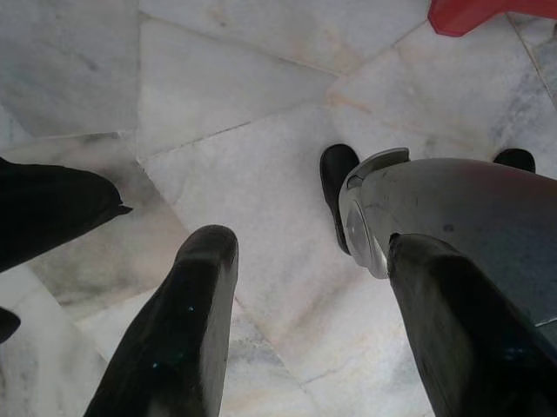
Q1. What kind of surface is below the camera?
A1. A pale marble tiled floor.

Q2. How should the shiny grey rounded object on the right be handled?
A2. Grip it gently but firmly, since its smooth surface could slip or get scratched.

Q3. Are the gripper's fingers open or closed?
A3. They are open.

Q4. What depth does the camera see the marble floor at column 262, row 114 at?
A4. 59.5 cm.

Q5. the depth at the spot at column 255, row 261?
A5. 64.6 cm.

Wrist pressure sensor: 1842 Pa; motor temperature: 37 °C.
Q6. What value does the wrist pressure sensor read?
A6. The wrist pressure sensor reads 1842 Pa.

